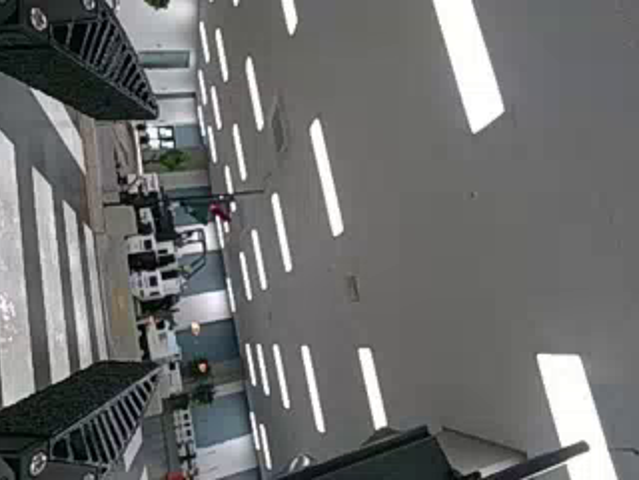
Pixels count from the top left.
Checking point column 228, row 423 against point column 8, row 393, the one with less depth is point column 8, row 393.
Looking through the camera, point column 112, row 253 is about 6.8 meters away.
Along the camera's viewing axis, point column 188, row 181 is 12.6 meters out.
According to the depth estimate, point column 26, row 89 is 3.9 meters from the camera.
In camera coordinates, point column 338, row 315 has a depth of 5.0 meters.
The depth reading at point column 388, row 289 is 3.6 meters.
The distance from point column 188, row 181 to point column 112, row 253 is 6.2 meters.
